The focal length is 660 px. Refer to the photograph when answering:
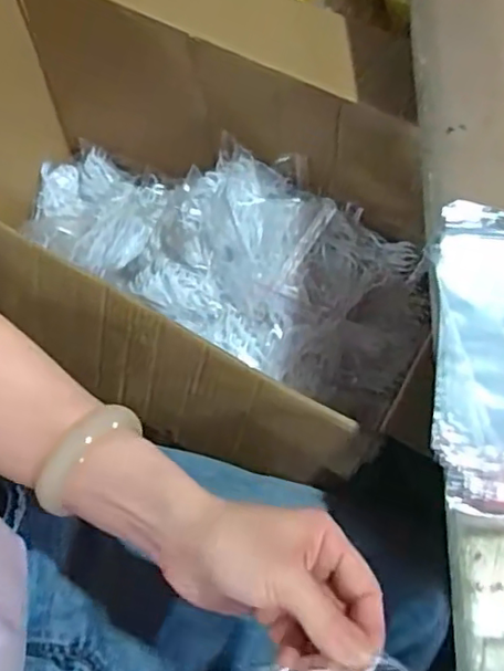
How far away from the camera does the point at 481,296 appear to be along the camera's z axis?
0.447 metres

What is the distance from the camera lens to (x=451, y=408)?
41.5 centimetres

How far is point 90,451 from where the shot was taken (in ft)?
1.184

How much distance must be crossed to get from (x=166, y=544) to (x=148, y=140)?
72.2cm

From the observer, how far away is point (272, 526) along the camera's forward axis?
13.01 inches

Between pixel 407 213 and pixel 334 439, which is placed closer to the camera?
pixel 334 439

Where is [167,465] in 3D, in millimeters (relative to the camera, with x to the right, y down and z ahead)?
(-45, 70, 353)

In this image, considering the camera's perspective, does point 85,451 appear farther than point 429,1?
No

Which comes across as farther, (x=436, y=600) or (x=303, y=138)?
(x=303, y=138)

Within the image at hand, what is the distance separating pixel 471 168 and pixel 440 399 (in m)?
0.197

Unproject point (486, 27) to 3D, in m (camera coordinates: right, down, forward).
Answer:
(0.206, -0.270, 0.584)

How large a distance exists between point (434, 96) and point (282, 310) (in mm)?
285

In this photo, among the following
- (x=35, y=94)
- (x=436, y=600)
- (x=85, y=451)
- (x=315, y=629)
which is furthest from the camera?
(x=35, y=94)

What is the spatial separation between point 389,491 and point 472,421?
14.7 centimetres

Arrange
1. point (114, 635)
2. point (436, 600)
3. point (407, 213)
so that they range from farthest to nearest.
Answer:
point (407, 213) > point (436, 600) > point (114, 635)

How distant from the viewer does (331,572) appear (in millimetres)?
344

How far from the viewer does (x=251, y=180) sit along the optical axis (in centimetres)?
81.6

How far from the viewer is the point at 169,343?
0.557m

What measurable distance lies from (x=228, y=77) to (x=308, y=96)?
0.345ft

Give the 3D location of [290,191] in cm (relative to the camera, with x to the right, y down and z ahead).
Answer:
(4.6, -17.1, 79.3)

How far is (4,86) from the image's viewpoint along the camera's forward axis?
3.114 ft

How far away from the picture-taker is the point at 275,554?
0.318m

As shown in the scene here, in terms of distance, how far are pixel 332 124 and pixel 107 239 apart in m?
0.323
